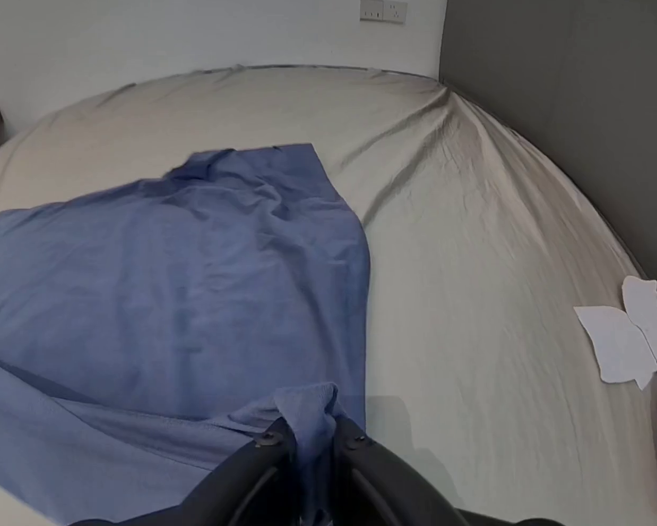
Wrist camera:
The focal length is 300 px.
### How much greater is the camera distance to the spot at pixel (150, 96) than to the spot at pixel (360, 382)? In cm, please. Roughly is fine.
61

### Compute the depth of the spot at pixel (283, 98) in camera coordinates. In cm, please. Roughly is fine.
67

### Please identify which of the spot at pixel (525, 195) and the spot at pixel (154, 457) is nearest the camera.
spot at pixel (154, 457)

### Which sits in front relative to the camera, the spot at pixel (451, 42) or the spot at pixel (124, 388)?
spot at pixel (124, 388)

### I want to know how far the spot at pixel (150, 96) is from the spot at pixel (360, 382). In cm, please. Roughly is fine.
107

